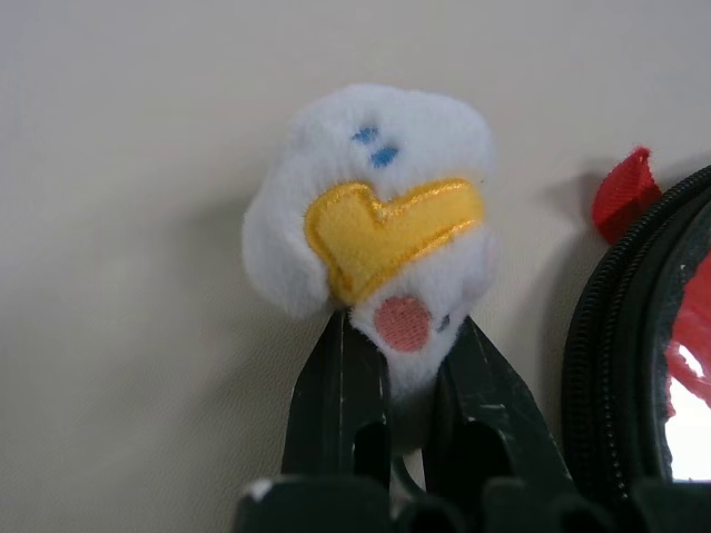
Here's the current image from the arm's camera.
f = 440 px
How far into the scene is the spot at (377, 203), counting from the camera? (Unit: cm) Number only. 7.2
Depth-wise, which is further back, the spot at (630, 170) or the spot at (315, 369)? spot at (630, 170)
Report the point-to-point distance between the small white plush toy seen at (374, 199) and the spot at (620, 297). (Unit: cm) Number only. 6.4
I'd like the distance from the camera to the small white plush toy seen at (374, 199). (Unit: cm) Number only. 7.2
